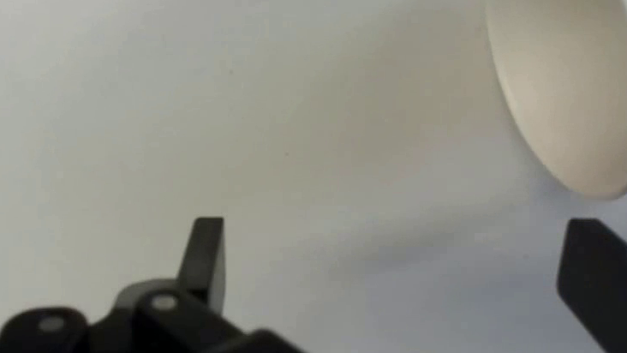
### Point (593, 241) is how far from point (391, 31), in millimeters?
about 111 mm

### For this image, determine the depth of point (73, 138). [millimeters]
about 242 mm

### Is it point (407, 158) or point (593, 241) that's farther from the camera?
point (407, 158)

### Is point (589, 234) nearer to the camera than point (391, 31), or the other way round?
point (589, 234)

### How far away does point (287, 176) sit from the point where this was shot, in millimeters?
about 250 mm

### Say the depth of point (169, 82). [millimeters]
about 234 mm

